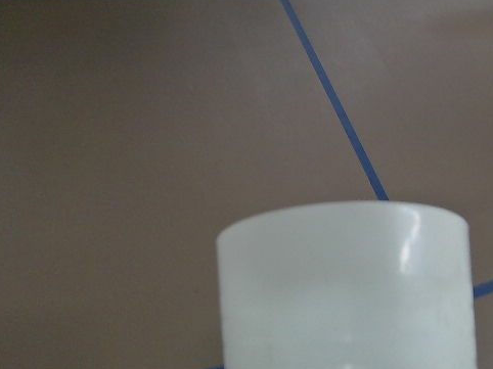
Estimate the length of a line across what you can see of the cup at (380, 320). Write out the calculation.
Real size ≈ 6.2 cm
Edge pixels: (221, 329), (474, 316)
Apparent size = √((474 - 221)² + (329 - 316)²) = 253 px
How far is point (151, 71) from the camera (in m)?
0.440
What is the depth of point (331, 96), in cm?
48.1
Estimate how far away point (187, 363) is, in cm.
31.0
